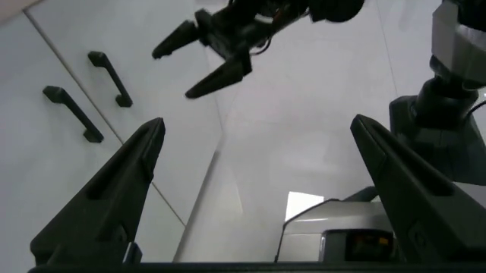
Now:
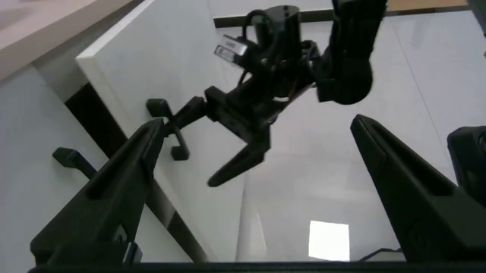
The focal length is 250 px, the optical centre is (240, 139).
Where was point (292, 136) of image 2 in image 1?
[270, 105]
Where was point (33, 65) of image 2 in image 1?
[24, 11]
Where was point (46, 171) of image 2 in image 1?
[39, 105]
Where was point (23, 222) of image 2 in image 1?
[23, 144]
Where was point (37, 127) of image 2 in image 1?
[30, 67]
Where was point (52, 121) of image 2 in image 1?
[43, 63]
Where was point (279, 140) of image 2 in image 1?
[258, 108]
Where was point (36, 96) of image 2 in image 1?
[28, 39]
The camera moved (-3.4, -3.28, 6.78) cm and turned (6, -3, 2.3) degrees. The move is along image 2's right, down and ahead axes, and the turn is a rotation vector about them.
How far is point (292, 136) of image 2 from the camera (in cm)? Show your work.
Same point in image 1: (270, 105)
Lens distortion: small
With the camera's turn undone = (270, 105) rotated by (-6, 3, -2.3) degrees = (282, 130)
Shift in x = 282 - 292 = -10 px
Pixels from centre = 282 - 240 = 42 px
Depth = (focal length · move right - pixels from centre · move ahead) / shift = (250 · (-3.4) - 42 · 6.78) / (-10) = (-850 - 284.76) / (-10) = -1134.76 / (-10) = 113.5 cm
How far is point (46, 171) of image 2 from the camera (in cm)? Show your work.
Same point in image 1: (39, 105)
Lens distortion: small
With the camera's turn undone = (39, 105) rotated by (-6, 3, -2.3) degrees = (60, 140)
Shift in y = 140 - 171 = -31 px
Pixels from centre = 140 - 139 = 1 px
Depth = (focal length · move down - pixels from centre · move ahead) / shift = (250 · (-3.28) - 1 · 6.78) / (-31) = (-820 - 6.78) / (-31) = -826.78 / (-31) = 26.7 cm
